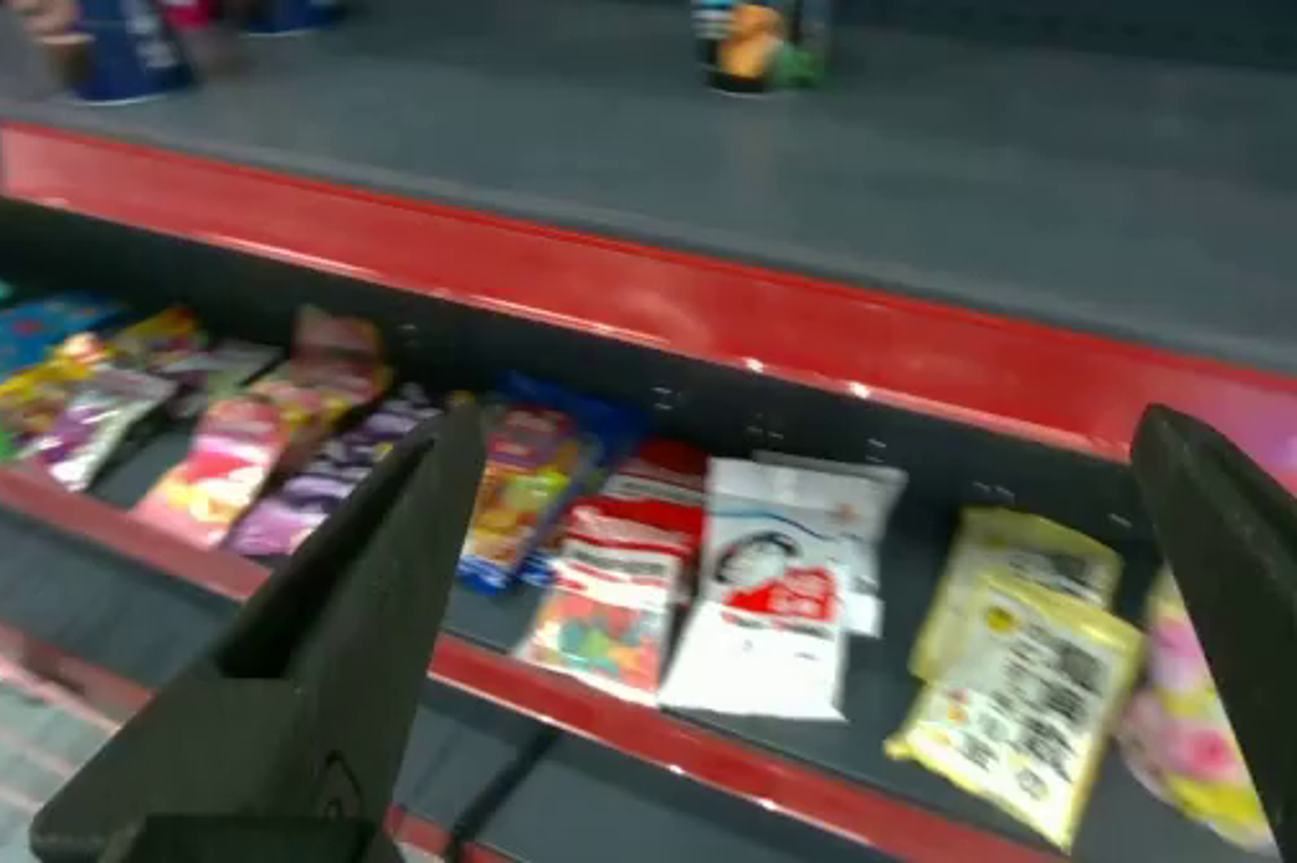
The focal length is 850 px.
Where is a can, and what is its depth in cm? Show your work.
Location: (761, 39)
Opposite edges: (697, 47), (825, 47)
Apparent span = 825 - 697 = 128 px
True span ≈ 6.9 cm
Depth = focal length * true span / apparent span = 850 * 6.9 / 128 = 45.8 cm
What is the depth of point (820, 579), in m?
0.688
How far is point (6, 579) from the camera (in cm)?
129.5
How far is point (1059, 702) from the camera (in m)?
0.632
